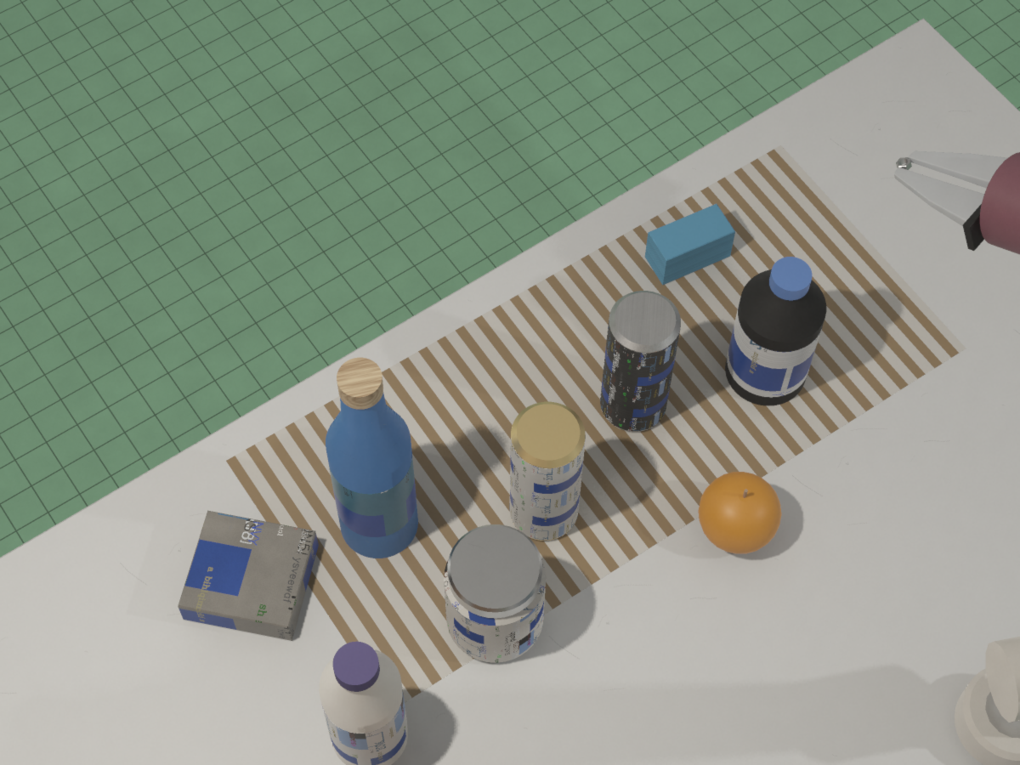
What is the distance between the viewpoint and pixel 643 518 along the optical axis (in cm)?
138.3

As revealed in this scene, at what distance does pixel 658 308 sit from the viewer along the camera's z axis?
4.324 ft

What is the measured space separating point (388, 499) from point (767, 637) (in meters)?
0.30

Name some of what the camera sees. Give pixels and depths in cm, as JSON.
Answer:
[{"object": "can", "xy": [639, 359], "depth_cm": 131.4}, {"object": "box", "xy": [249, 575], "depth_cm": 132.7}]

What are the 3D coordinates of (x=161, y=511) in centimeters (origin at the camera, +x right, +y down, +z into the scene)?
(-26.9, 9.9, 138.3)

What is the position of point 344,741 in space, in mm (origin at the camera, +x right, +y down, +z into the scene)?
(-114, 247, 1233)

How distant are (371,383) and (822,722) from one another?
16.68 inches

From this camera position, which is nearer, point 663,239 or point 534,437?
point 534,437

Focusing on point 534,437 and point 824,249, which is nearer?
point 534,437

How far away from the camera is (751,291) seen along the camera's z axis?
1.35m

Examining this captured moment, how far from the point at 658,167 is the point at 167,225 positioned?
0.64m

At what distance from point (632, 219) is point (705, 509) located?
0.29m

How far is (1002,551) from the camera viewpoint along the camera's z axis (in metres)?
1.37

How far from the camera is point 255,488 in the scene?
1393 mm

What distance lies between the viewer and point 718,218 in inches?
57.94

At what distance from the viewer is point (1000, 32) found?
244.7 centimetres

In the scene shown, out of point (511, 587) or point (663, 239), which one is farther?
point (663, 239)

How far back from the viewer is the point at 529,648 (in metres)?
1.32
